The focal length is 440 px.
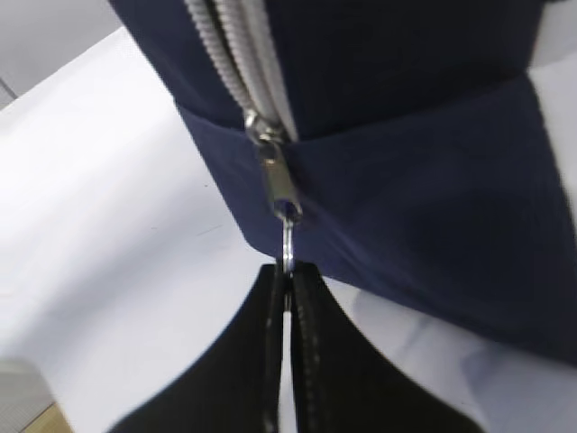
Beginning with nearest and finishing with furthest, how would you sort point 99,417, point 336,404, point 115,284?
point 336,404 → point 99,417 → point 115,284

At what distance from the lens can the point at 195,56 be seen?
10.3 cm

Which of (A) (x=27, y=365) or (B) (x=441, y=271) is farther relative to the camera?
(A) (x=27, y=365)

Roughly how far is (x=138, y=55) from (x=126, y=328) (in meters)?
0.385

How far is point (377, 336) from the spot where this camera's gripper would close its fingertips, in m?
0.068

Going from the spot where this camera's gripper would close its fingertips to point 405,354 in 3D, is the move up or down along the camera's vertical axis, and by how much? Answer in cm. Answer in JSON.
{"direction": "down", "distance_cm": 3.1}

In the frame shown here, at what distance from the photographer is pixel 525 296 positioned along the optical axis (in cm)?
11.6

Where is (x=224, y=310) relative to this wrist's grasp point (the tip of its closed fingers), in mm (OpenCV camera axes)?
(-29, 26, 84)

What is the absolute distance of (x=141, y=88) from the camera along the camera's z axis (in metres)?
0.436

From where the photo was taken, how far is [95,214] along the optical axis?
0.304 meters

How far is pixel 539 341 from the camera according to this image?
128 mm

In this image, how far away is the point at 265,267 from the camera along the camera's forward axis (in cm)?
11.3

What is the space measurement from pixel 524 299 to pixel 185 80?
10.5 cm

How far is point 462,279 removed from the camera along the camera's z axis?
0.120 metres

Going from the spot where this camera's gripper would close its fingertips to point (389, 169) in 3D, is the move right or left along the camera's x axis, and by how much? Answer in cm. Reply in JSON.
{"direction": "right", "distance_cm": 2.4}

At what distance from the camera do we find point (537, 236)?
0.104 metres

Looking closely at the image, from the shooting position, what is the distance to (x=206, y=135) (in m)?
0.133

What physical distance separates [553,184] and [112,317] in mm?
209

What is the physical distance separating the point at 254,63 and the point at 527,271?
83 mm

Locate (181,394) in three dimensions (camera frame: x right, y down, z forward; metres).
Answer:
(-0.016, 0.028, 0.065)

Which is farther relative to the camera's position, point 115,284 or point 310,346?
point 115,284

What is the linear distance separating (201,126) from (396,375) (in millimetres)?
89

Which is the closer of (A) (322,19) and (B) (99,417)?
(A) (322,19)

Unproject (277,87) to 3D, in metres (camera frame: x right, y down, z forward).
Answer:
(-0.003, -0.023, 0.091)

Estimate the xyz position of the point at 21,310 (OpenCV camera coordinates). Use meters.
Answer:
(-0.158, 0.065, 0.261)

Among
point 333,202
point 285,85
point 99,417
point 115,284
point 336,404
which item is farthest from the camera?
point 115,284

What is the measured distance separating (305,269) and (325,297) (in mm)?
16
